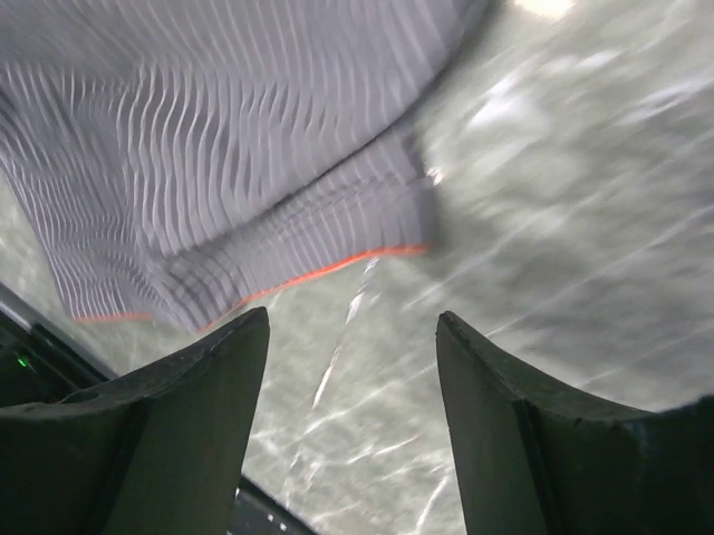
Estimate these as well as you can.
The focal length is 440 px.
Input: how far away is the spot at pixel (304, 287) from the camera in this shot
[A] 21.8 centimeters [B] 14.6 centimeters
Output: A
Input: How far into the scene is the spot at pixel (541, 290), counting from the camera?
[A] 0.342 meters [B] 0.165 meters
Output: B
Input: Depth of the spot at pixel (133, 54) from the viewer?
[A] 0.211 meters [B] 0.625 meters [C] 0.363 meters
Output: A
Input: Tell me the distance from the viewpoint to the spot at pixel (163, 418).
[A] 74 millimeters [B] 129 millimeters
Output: A
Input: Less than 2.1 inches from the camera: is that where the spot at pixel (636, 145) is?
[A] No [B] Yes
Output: A
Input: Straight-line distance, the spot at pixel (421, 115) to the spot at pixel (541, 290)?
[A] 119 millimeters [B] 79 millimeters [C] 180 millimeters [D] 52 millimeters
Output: B
